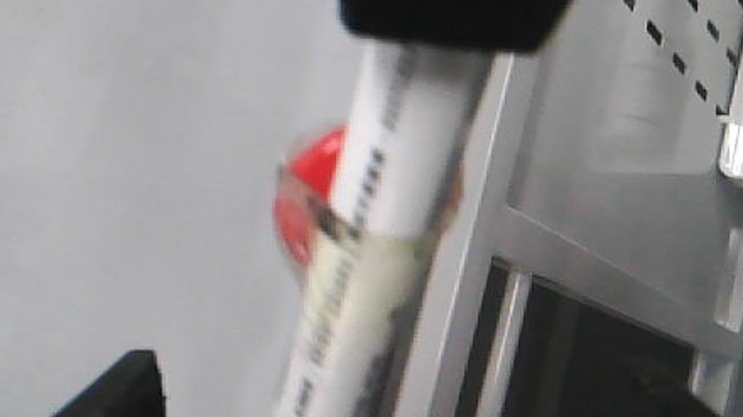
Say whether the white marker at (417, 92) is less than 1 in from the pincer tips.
No.

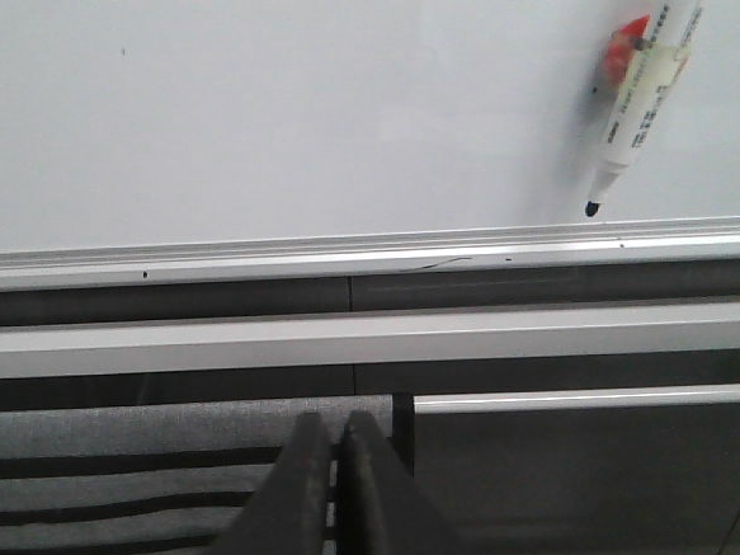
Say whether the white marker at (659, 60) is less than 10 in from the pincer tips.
Yes.

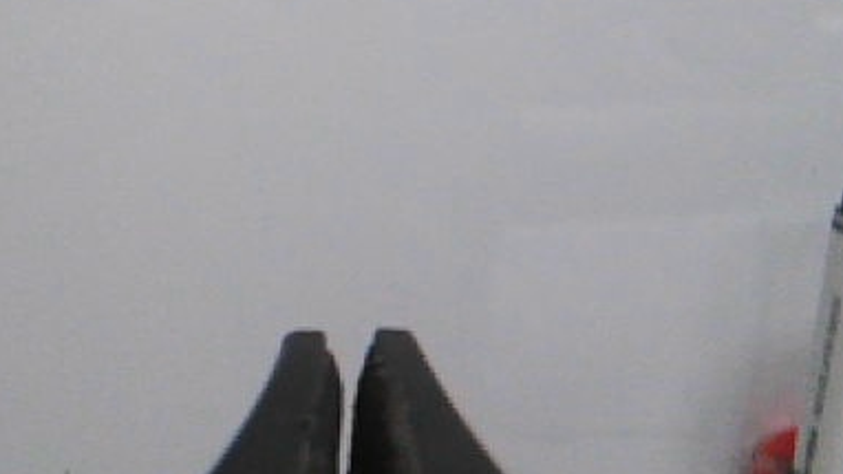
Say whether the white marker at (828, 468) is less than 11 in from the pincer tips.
Yes.

